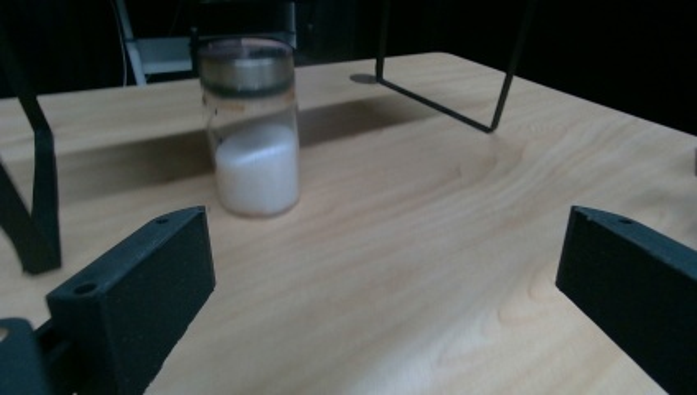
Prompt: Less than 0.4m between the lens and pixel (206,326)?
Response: yes

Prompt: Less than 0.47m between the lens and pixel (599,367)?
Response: yes

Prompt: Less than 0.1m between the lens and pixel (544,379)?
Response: no

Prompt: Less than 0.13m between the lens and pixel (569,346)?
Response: no

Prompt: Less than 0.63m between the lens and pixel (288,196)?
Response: yes

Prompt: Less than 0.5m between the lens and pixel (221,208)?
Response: yes

